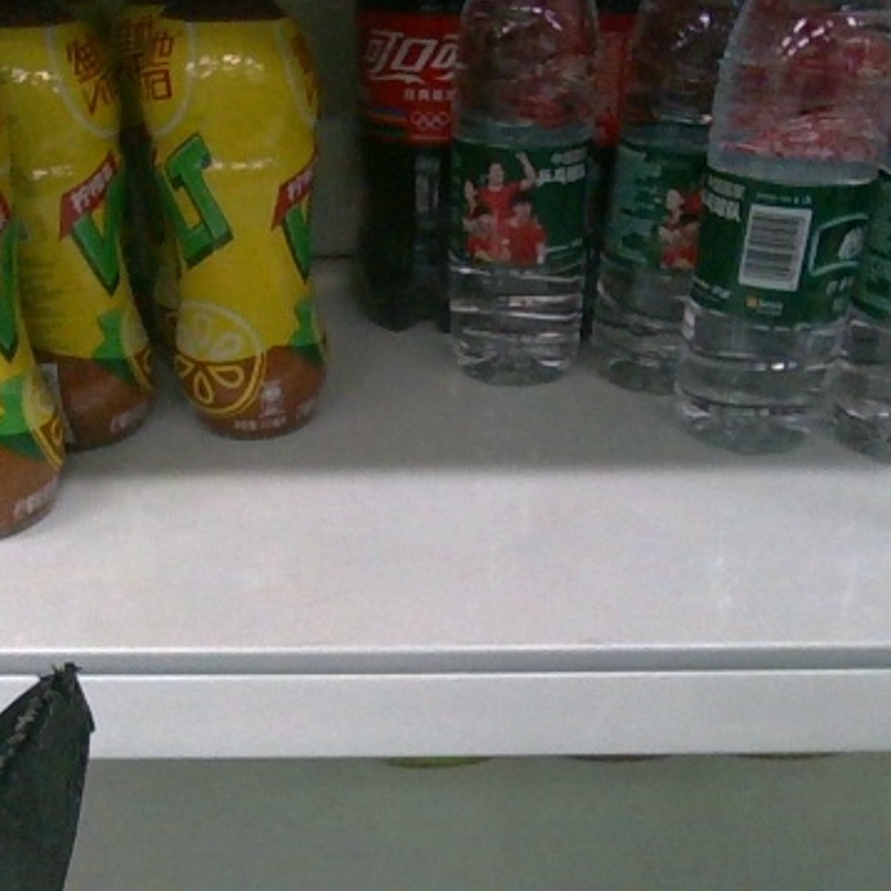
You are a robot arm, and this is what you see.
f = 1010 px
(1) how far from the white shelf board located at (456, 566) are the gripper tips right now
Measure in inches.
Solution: 10
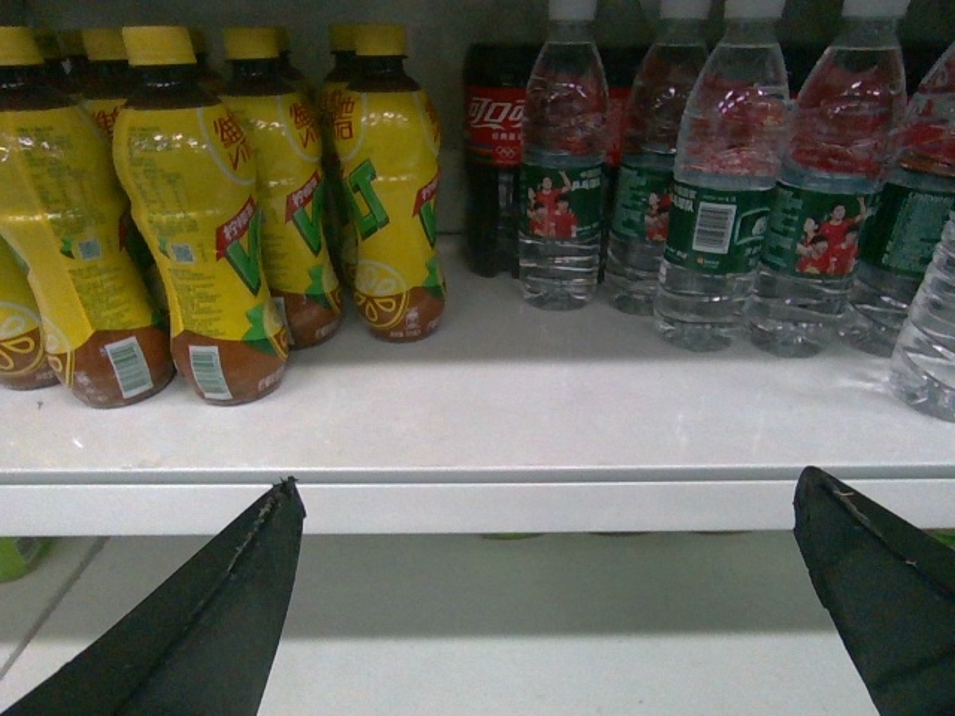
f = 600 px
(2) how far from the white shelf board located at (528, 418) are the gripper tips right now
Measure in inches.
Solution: 10
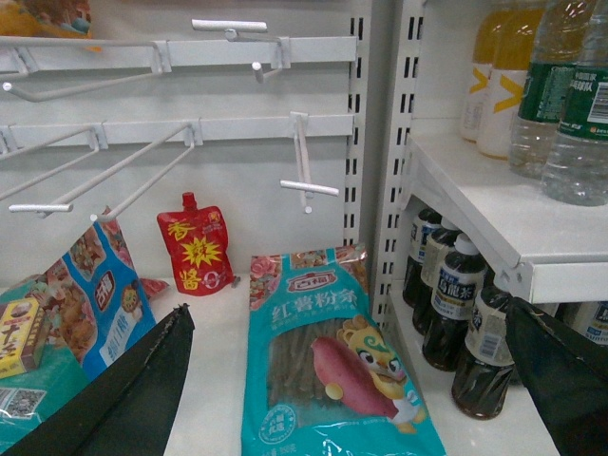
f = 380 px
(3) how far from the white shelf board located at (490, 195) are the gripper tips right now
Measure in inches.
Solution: 13
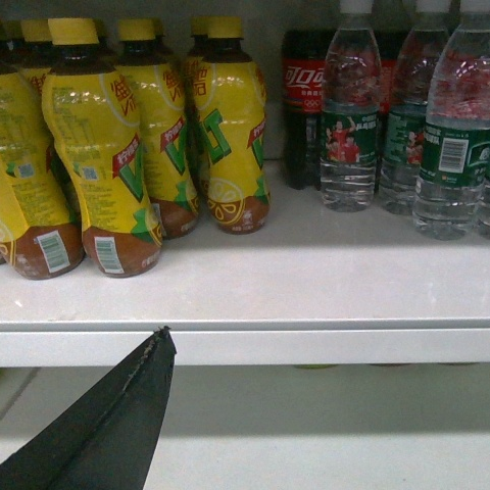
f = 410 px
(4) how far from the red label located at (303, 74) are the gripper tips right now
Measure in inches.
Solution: 17
